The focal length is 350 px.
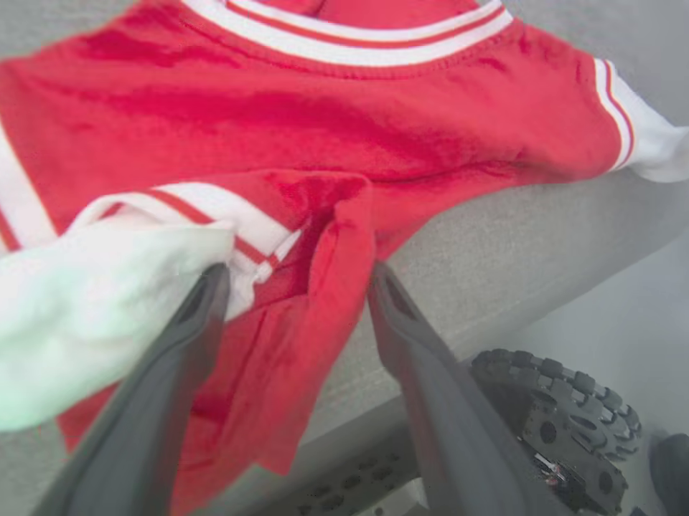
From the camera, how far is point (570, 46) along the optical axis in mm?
218

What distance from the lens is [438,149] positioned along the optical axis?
0.519 feet

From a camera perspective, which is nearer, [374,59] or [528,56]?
[374,59]

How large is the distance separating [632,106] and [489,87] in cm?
10.7

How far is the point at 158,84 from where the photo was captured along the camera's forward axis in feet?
0.38

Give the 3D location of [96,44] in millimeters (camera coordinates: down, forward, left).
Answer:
(-77, 113, 88)

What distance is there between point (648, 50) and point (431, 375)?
0.37m

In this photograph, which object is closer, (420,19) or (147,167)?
(147,167)

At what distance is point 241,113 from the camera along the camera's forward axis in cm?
13.0

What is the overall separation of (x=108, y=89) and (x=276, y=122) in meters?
0.06

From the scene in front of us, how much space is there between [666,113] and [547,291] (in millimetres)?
205

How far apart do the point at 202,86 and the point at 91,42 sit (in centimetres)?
4.1

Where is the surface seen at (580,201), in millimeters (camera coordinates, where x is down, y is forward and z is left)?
(-36, 228, -147)

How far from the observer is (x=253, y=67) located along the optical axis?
13.3 centimetres

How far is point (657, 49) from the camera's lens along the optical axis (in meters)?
0.29

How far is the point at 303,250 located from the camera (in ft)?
0.44

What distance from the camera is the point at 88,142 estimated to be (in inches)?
4.27

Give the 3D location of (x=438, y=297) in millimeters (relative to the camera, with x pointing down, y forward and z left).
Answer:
(19, 177, -46)

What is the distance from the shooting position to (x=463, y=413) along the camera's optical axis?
6.5 centimetres

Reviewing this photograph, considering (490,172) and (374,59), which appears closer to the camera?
(374,59)

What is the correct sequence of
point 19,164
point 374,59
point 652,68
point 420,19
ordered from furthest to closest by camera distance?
point 652,68, point 420,19, point 374,59, point 19,164

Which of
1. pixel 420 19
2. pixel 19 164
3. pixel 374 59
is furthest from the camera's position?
pixel 420 19

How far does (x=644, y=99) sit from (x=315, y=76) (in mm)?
276
